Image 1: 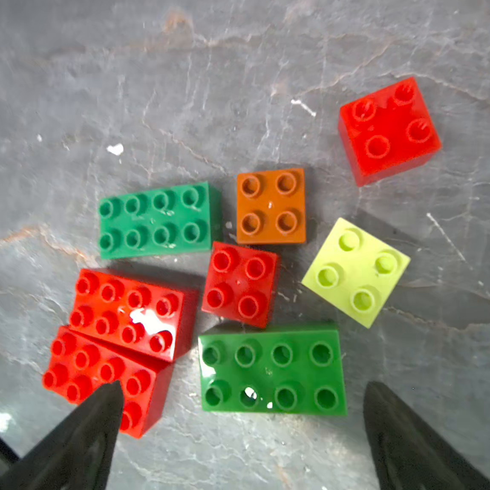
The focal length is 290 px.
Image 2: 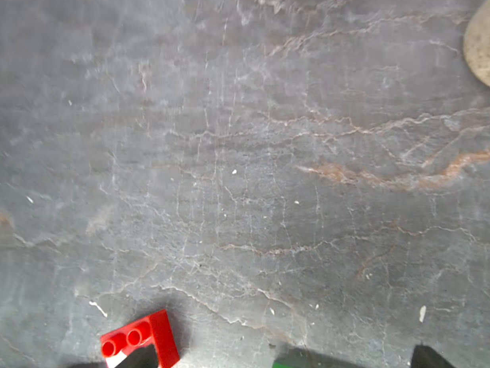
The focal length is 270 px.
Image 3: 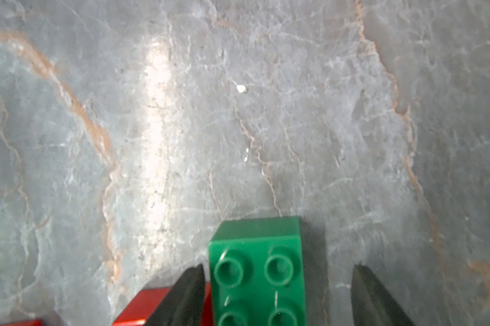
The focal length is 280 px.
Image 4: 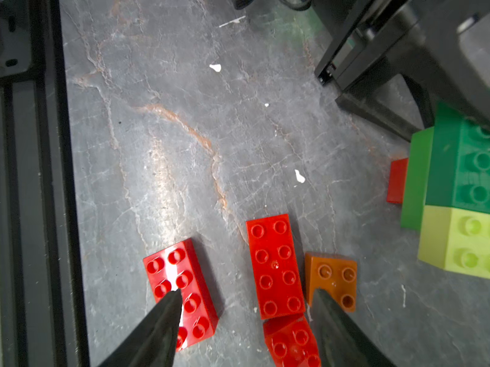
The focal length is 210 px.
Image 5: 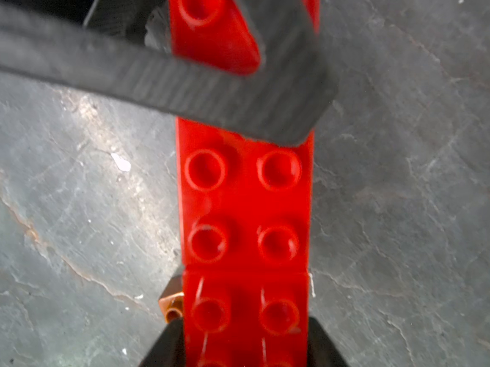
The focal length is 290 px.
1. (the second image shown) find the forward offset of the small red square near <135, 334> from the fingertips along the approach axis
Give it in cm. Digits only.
4
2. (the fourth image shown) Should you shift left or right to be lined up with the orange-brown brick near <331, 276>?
right
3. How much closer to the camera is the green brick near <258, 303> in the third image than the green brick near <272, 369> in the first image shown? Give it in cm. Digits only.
3
